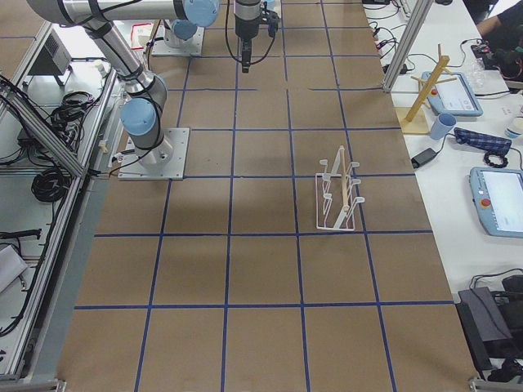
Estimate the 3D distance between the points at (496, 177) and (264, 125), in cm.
97.1
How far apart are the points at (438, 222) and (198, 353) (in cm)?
97.6
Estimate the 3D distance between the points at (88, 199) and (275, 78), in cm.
150.5
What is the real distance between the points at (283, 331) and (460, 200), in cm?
88.1
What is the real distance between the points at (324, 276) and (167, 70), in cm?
119.9
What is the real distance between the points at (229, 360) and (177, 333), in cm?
17.4
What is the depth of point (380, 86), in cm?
140.3
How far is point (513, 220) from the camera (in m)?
1.132
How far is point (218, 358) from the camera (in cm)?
87.3
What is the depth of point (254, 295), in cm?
96.0
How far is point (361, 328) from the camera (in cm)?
91.0
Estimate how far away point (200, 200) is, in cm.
112.9
